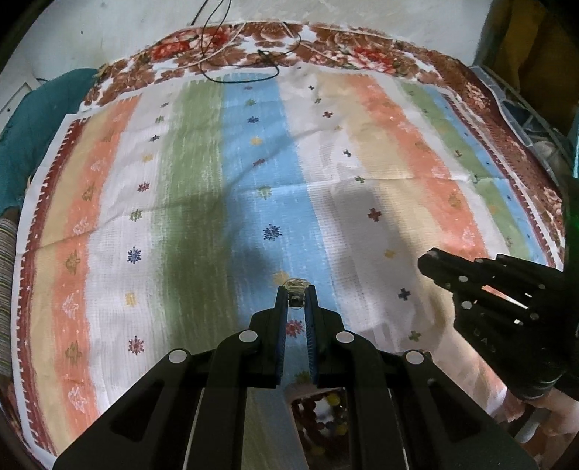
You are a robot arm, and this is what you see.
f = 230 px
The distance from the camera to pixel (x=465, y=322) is 4 in.
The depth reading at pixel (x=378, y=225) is 11 in.
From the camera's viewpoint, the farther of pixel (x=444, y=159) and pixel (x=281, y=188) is pixel (x=444, y=159).
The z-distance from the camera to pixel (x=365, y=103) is 17 in.
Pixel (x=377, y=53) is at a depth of 22 in.
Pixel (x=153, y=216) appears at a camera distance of 11 in.
